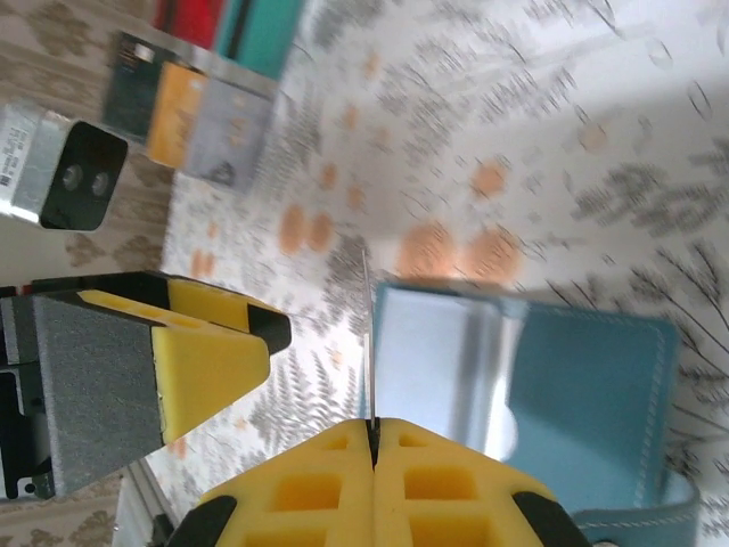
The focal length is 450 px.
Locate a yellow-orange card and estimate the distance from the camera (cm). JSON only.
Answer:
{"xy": [182, 114], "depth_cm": 39.6}

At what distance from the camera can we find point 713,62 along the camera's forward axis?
0.473 ft

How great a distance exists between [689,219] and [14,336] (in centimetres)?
21.2

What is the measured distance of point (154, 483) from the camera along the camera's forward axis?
1.809 feet

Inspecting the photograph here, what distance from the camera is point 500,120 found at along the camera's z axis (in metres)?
0.207

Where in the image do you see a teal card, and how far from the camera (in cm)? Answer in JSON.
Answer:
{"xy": [264, 29], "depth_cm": 37.6}

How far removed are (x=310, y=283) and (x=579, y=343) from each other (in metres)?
0.201

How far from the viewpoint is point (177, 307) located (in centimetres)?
20.8

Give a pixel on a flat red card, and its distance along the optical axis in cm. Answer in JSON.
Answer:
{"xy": [187, 18], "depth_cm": 39.0}

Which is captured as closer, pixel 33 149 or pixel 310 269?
pixel 33 149

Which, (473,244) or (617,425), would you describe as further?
(473,244)

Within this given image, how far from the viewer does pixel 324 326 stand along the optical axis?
29.9 cm

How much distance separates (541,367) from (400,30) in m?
0.218

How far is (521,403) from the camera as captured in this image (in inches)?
6.73

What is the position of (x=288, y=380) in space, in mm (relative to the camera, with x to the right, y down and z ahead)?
(-58, 79, 327)

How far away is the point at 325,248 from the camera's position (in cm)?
31.0

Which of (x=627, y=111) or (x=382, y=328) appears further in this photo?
(x=382, y=328)

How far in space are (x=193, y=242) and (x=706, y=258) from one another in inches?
19.87

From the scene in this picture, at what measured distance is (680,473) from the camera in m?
0.138

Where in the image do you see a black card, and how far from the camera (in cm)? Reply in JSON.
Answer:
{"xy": [131, 91], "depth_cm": 41.1}

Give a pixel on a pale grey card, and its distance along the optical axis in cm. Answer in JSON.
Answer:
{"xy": [228, 137], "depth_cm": 40.5}

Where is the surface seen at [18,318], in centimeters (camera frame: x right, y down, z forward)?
(-10.2, 1.3, 12.8)
